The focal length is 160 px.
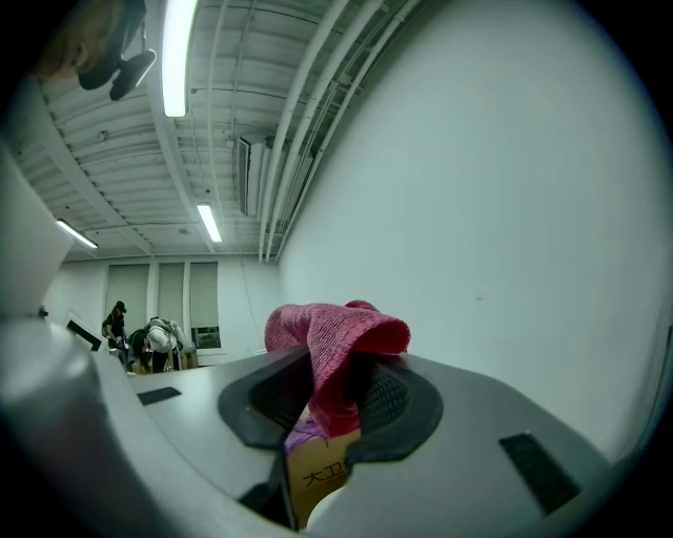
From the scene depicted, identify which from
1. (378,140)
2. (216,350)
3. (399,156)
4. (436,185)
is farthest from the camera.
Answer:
(216,350)

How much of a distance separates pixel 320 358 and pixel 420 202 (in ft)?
2.414

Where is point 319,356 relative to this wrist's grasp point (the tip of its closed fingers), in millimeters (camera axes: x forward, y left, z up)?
(-23, 2, 2)

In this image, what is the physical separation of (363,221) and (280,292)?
3160 millimetres

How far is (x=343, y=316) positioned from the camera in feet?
0.300

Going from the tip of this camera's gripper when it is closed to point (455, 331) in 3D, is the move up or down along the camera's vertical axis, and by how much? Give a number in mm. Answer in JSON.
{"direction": "down", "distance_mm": 192}

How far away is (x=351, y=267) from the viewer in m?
1.098

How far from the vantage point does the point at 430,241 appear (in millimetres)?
594

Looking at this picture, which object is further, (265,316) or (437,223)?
(265,316)

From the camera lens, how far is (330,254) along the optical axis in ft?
4.472

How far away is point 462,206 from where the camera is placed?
0.466 meters

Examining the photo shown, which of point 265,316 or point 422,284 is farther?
point 265,316

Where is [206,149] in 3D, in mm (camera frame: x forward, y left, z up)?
(1226, 1427, 1295)

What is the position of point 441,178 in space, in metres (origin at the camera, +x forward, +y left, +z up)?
(0.521, -0.421, 0.355)

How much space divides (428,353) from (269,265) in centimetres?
372.6

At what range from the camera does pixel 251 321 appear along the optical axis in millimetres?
3212

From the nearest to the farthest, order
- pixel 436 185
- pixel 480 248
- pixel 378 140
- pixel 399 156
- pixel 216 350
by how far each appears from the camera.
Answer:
pixel 480 248, pixel 436 185, pixel 399 156, pixel 378 140, pixel 216 350

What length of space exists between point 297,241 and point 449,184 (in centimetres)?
200.7

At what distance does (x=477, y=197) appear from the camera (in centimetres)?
41.1

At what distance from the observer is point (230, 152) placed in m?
1.376

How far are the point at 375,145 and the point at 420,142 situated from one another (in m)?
0.330

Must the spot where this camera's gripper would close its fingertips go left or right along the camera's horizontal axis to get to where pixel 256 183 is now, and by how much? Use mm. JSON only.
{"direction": "left", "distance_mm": 936}

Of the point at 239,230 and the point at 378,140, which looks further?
the point at 239,230

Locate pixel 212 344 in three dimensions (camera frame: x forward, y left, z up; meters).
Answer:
(2.769, 2.683, -1.695)

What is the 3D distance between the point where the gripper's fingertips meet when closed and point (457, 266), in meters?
0.601

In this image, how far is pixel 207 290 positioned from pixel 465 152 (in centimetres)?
435.8

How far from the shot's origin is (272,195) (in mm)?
1830
